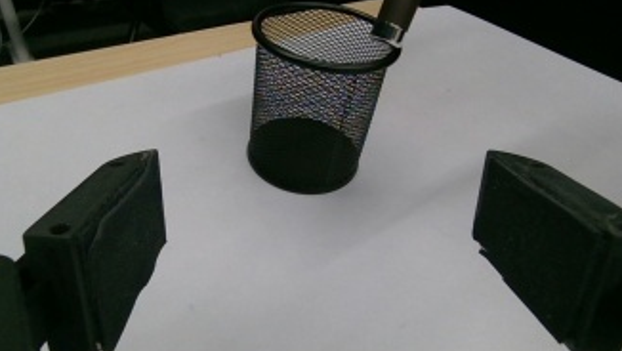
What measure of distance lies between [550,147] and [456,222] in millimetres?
154

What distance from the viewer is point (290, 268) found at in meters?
0.238

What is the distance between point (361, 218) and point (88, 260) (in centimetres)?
22.1

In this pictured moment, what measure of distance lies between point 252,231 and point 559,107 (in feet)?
1.170

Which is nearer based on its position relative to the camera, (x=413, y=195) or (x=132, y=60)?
(x=413, y=195)

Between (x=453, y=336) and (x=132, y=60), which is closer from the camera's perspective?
(x=453, y=336)

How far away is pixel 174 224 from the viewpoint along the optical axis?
24.8 cm

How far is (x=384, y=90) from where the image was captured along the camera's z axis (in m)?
0.405

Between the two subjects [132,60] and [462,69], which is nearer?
[132,60]

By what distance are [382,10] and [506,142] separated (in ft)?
0.674

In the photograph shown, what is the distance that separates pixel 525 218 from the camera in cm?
8.7

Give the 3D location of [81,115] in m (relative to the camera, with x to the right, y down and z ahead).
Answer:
(-0.177, -0.046, 0.309)

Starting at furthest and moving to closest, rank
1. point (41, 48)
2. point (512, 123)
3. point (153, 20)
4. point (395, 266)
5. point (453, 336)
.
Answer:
point (41, 48) > point (153, 20) > point (512, 123) > point (395, 266) > point (453, 336)

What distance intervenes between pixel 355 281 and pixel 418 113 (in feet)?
0.654

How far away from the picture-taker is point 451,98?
0.414 meters

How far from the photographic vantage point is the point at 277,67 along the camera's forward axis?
9.09 inches

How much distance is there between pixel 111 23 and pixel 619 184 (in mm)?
1934

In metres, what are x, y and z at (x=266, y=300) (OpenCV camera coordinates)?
(-0.024, 0.067, 0.220)

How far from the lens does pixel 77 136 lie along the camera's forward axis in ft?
0.956

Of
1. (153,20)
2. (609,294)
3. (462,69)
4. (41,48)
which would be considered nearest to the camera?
(609,294)

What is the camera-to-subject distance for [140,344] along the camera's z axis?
0.192 meters

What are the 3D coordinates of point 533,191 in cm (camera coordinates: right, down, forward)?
(4.5, 0.3, 8.5)

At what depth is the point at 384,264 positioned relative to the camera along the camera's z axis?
25.1 centimetres
